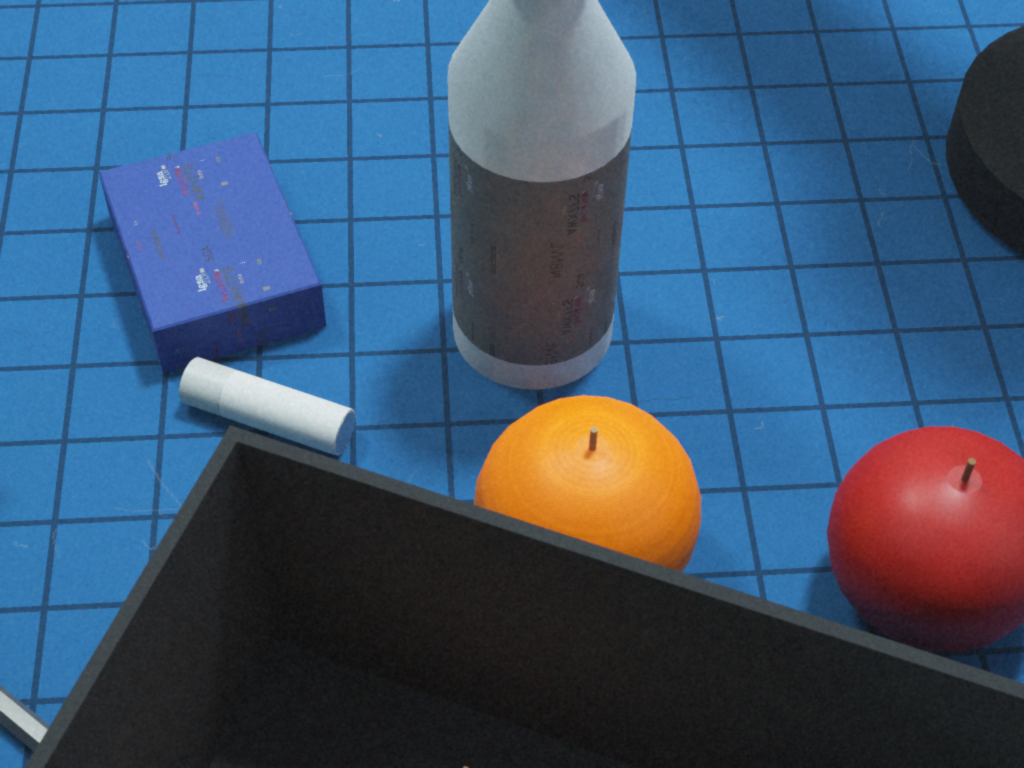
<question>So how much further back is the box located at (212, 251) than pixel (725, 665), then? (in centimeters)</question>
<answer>17.4 cm</answer>
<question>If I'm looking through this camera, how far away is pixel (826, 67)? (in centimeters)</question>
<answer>76.7 cm</answer>
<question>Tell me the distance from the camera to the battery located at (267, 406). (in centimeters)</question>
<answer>62.4 cm</answer>
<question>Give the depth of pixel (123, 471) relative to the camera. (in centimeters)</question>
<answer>62.5 cm</answer>
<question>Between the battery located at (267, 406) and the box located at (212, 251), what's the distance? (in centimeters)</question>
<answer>7.4 cm</answer>
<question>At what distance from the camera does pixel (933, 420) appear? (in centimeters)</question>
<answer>64.5 cm</answer>
